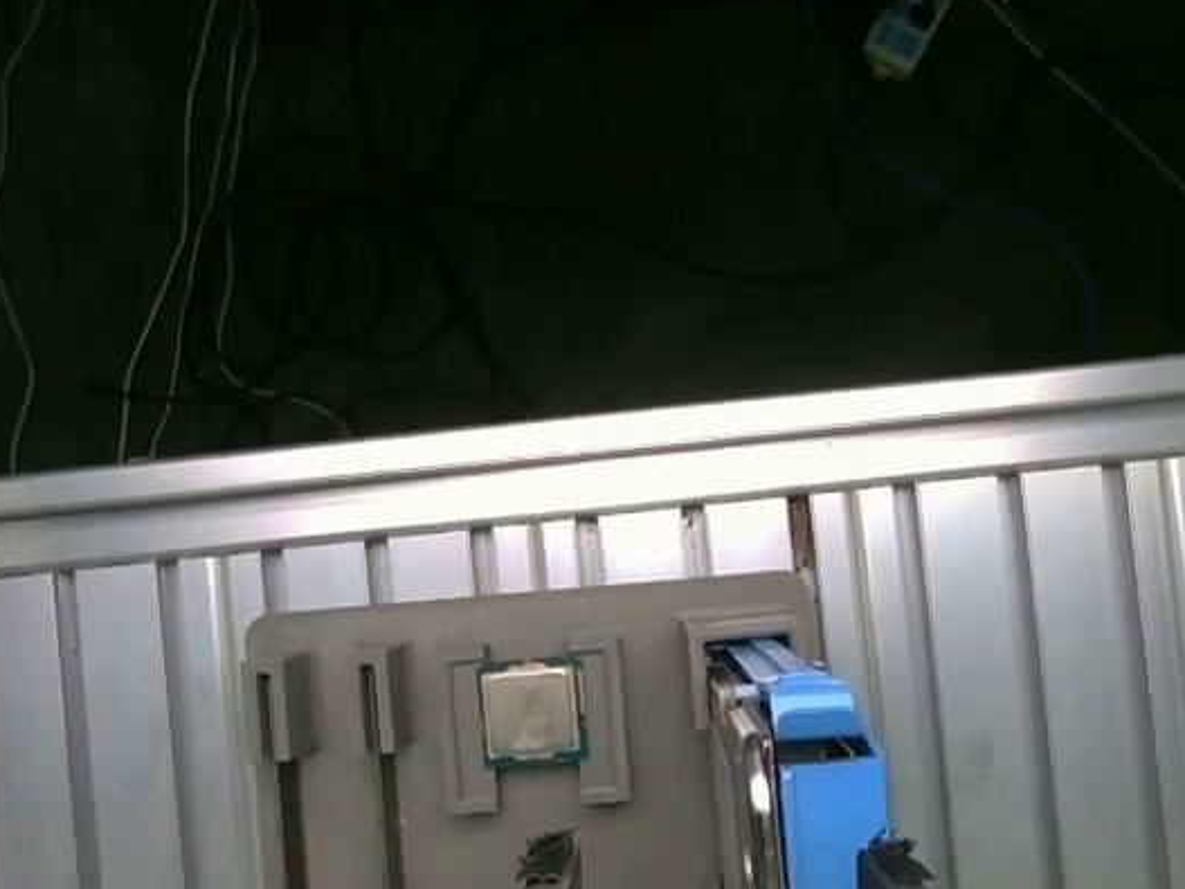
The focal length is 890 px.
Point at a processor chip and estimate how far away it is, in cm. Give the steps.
Pixel: (534, 725)
Edge pixels: (529, 661), (536, 762)
Size in pixels = √((536 - 529)² + (762 - 661)²) = 101 px
Actual size ≈ 3.6 cm
Depth = focal length · actual size / size in pixels = 890 · 3.6 / 101 = 31.7 cm
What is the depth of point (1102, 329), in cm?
116.9
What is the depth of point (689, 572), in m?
0.332
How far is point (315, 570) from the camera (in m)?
0.332
